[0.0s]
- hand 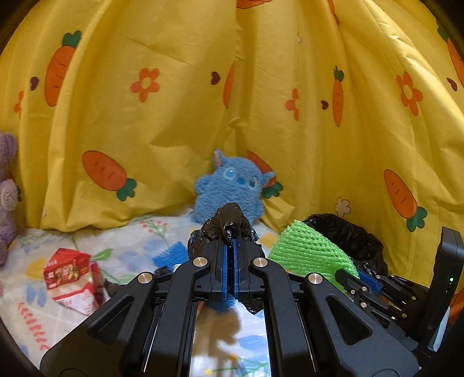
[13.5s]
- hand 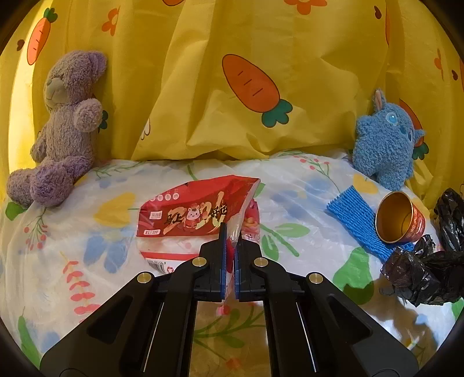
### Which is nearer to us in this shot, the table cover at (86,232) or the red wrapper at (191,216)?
the red wrapper

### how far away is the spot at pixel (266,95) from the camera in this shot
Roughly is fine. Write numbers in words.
three hundred millimetres

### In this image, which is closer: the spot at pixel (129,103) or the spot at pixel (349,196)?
the spot at pixel (349,196)

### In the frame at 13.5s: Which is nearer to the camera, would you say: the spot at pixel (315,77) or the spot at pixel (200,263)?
the spot at pixel (200,263)

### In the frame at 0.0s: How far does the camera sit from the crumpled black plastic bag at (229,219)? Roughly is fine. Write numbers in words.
one hundred eleven millimetres

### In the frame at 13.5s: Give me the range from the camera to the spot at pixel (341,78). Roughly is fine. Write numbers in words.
two hundred thirty-two millimetres

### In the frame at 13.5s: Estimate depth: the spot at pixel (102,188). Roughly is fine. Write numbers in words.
two hundred forty-nine millimetres

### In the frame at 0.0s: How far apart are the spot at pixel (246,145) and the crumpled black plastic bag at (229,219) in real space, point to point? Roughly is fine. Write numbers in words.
four hundred nineteen millimetres

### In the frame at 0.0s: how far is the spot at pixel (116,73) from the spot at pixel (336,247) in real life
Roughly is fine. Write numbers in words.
five hundred twenty-three millimetres

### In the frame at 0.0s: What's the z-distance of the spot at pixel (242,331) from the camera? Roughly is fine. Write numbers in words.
two hundred five millimetres

